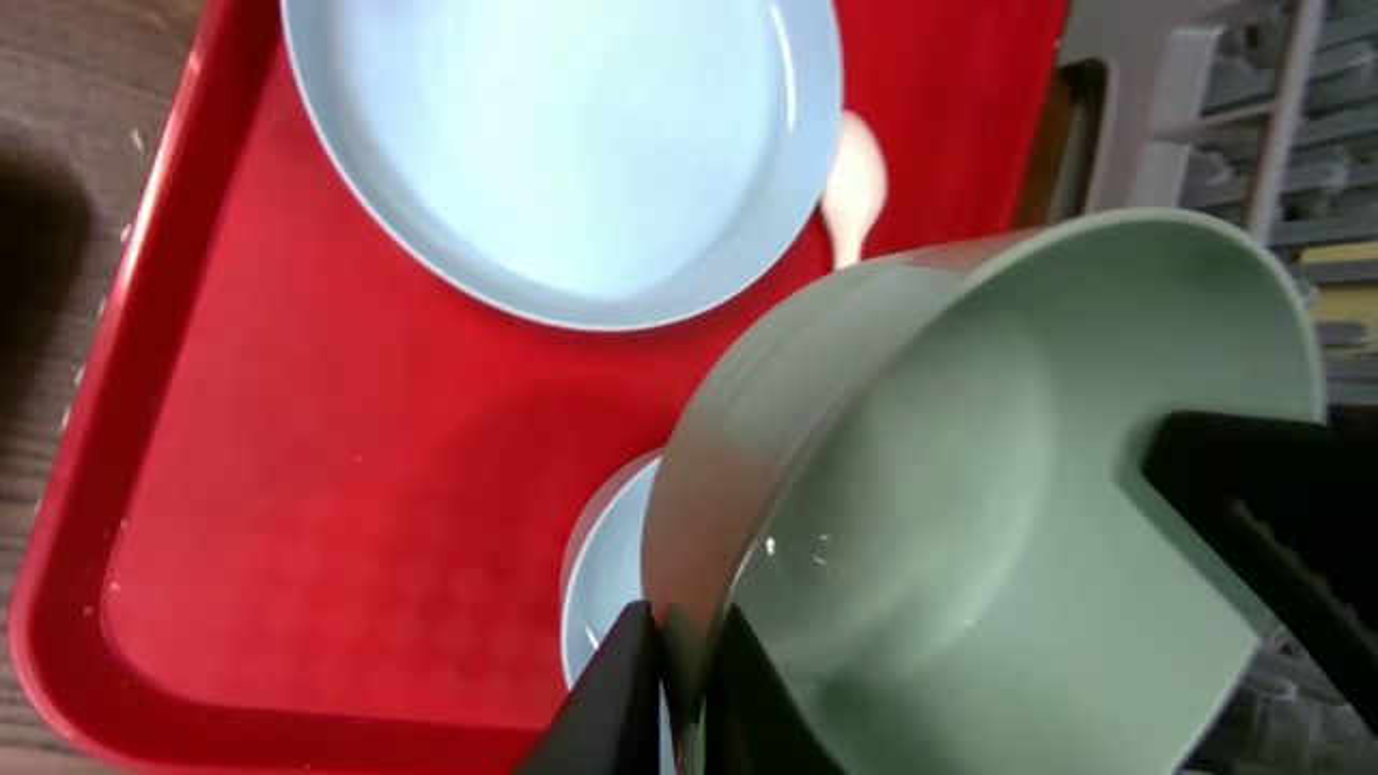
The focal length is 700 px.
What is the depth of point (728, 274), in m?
0.254
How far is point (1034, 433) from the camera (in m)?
0.144
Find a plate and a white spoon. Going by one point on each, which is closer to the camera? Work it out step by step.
Plate: at (582, 143), depth ~ 24.3 cm
White spoon: at (853, 192), depth ~ 28.2 cm
Comparison: 24.3 < 28.2
Closer to the camera: plate
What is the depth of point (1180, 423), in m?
0.126
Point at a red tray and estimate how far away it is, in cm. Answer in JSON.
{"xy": [347, 442], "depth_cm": 22.0}
